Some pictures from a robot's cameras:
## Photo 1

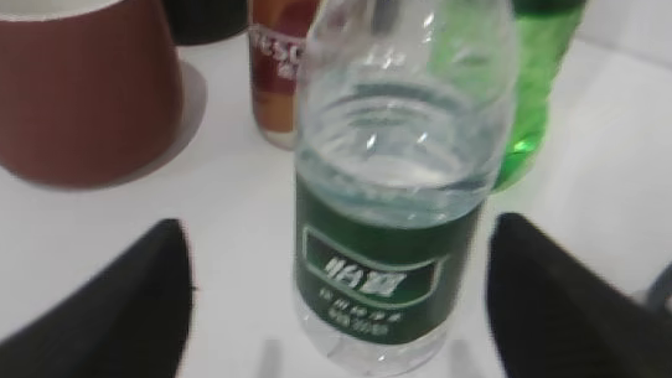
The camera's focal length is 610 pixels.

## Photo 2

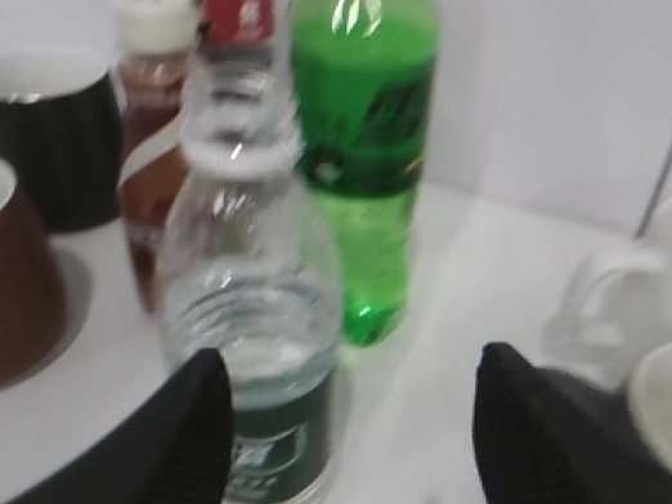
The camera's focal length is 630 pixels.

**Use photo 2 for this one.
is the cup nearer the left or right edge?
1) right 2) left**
2

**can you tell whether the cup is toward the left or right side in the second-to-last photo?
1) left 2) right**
1

